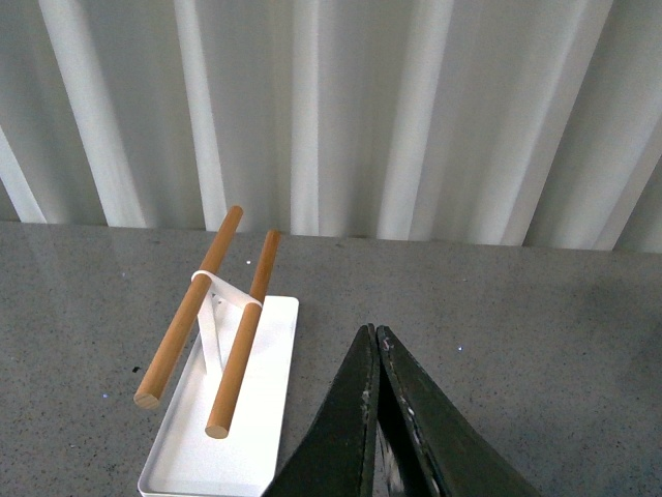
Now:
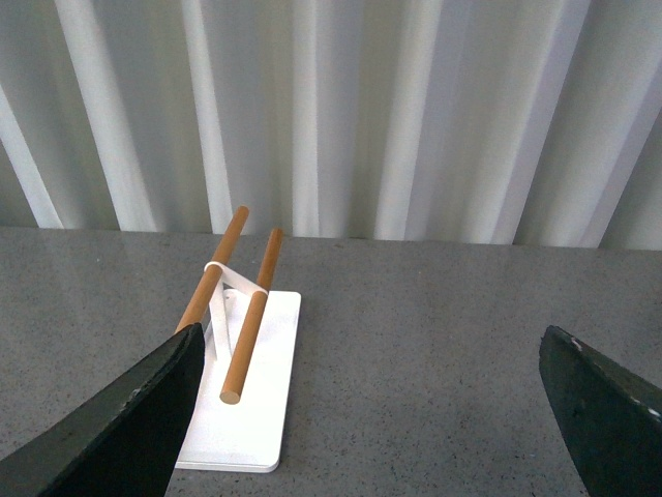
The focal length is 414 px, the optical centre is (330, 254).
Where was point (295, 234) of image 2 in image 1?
[293, 232]
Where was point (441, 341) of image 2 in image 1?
[449, 353]
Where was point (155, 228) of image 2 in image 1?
[145, 224]
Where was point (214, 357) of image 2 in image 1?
[204, 371]
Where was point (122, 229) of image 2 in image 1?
[109, 224]
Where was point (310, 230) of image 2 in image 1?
[310, 228]
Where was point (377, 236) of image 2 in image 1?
[380, 235]
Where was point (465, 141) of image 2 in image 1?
[477, 136]
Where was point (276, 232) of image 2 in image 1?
[272, 235]
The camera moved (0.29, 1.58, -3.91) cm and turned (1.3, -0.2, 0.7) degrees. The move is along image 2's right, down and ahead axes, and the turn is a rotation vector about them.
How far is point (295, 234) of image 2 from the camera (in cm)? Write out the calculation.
Same point in image 1: (293, 232)
Lens distortion: small
Without the rotation = (293, 232) rotated by (-1.3, 0.2, -0.7) degrees = (294, 242)
Shift in y = 242 - 234 = 8 px, too small to triangulate
Estimated depth ~ 72.5 cm
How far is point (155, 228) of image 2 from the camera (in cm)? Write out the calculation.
Same point in image 1: (145, 224)
Lens distortion: small
Without the rotation = (145, 224) rotated by (-1.3, 0.2, -0.7) degrees = (147, 236)
Shift in x = 147 - 155 = -8 px, too small to triangulate
Estimated depth ~ 70.1 cm
